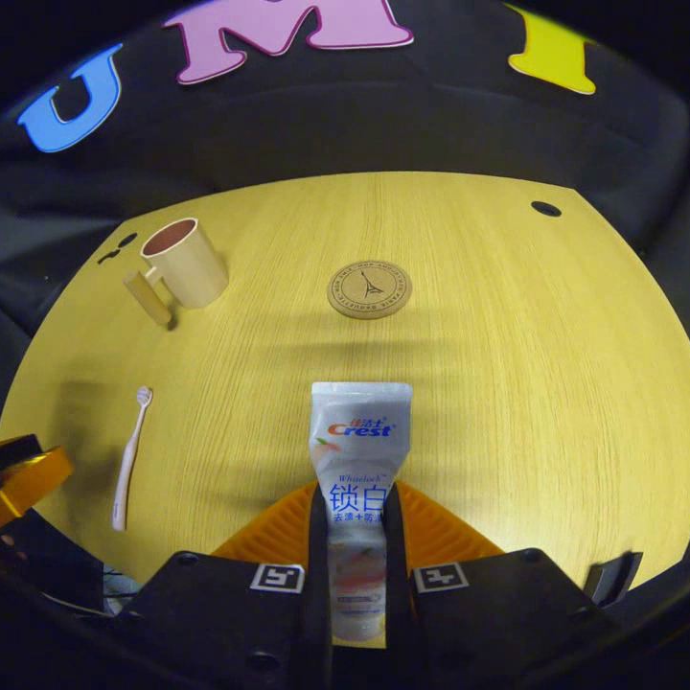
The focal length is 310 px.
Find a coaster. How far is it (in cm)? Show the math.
Location: (369, 289)
Edge pixels: (329, 290), (411, 290)
Span in pixels = 411 - 329 = 82 px
Physical span ≈ 9.1 cm
Depth = focal length · physical span / span in pixels = 310 · 9.1 / 82 = 34.4 cm
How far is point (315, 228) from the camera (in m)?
0.421
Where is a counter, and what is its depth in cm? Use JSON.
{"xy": [553, 382], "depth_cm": 24.4}
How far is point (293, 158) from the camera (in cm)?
47.1
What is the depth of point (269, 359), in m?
0.299
